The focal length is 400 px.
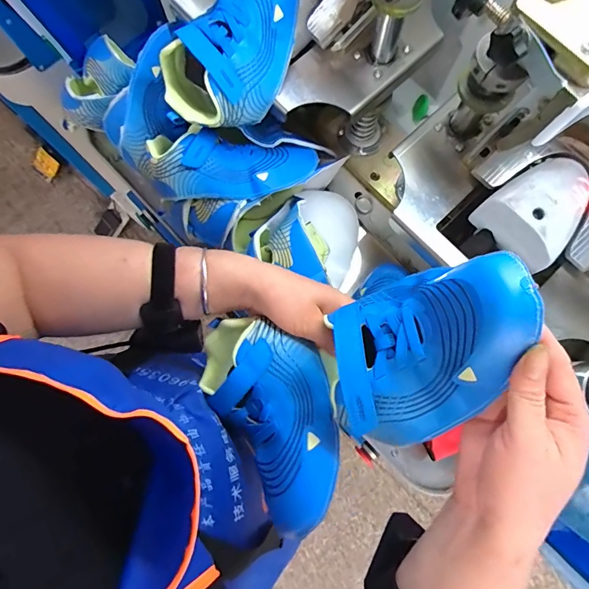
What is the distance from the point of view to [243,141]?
1.793ft

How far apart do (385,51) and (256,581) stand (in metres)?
0.611

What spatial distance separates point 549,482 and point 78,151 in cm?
107.8

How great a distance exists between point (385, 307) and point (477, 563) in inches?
7.15

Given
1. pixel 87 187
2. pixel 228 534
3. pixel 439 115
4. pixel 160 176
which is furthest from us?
pixel 87 187

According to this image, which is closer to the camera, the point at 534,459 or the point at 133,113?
the point at 534,459

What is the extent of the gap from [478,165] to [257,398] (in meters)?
0.339

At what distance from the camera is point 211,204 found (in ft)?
1.695

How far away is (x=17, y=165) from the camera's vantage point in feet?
5.177

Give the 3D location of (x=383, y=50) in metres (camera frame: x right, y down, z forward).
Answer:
(0.104, -0.284, 0.471)

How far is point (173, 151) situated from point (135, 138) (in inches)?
3.99

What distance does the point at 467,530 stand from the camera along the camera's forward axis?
25.5 cm

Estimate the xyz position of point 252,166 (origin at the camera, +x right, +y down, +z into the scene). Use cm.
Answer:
(-5.3, -16.2, 51.5)

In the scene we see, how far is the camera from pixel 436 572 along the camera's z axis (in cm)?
25.9

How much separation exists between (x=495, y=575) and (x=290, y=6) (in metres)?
0.530

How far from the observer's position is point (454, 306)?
272 millimetres

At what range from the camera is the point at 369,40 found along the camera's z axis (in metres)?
0.487

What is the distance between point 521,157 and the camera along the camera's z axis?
16.69 inches

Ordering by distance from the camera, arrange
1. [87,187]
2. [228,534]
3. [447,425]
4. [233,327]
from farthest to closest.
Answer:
1. [87,187]
2. [233,327]
3. [228,534]
4. [447,425]

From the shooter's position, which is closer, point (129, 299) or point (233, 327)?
point (129, 299)

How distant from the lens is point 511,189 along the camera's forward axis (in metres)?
0.397

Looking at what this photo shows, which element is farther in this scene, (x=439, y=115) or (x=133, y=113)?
(x=133, y=113)

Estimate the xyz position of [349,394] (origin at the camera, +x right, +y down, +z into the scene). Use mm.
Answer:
(43, 78, 312)
